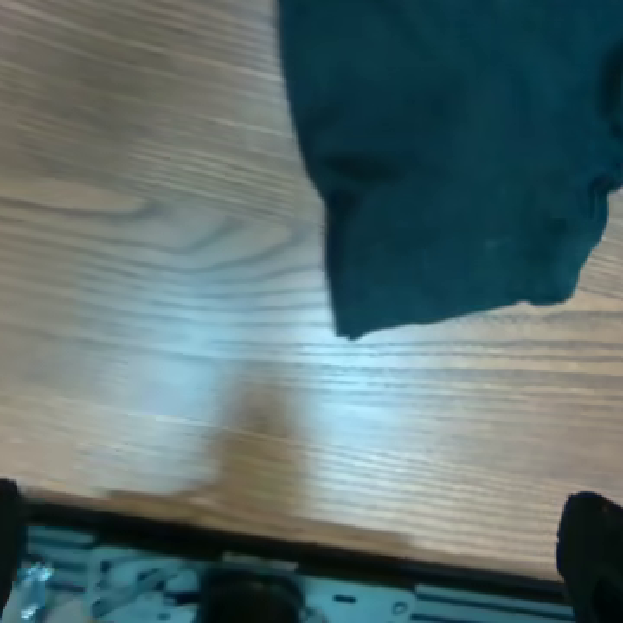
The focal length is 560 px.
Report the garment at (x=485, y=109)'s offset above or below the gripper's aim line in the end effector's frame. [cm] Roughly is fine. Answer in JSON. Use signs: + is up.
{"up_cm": 4}

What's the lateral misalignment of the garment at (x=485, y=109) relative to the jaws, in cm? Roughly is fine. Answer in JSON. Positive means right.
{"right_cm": 8}

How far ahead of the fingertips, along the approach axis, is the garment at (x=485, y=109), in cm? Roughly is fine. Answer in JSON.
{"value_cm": 18}

